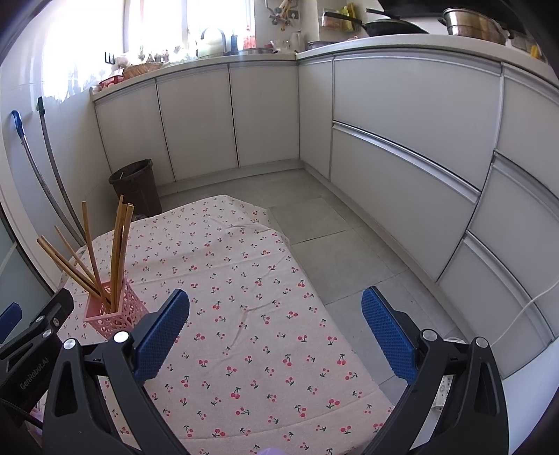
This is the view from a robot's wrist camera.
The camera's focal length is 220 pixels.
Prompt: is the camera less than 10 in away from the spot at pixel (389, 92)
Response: No.

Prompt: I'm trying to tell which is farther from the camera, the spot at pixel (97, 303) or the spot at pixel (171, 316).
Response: That's the spot at pixel (97, 303).

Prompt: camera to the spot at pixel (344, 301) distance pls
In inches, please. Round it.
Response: Roughly 25 in.

